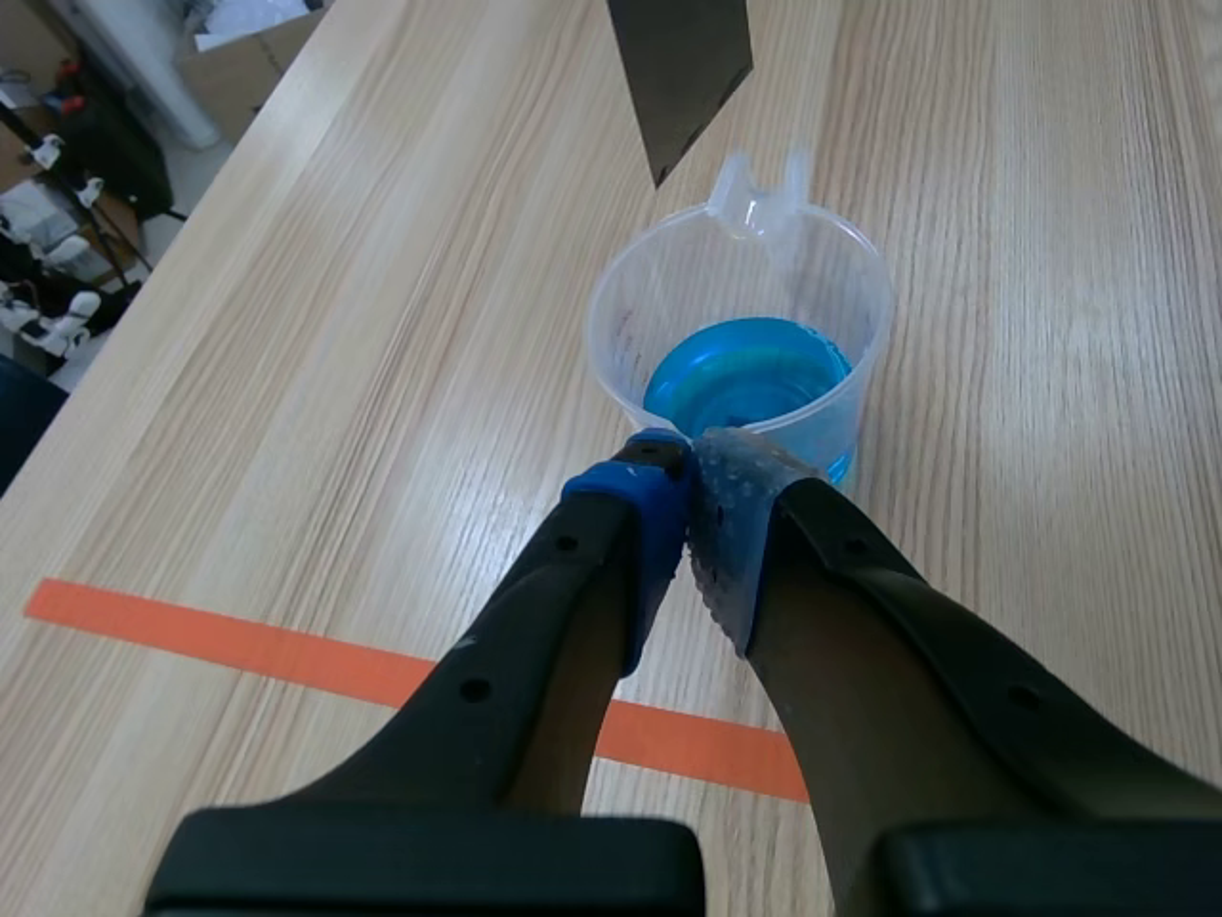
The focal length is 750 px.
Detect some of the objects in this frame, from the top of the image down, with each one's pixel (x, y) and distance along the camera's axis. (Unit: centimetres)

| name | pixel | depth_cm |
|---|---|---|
| cardboard box | [233, 79] | 187.2 |
| clear plastic cup | [749, 251] | 26.1 |
| blue tape roll | [661, 501] | 9.9 |
| orange tape strip | [661, 740] | 25.2 |

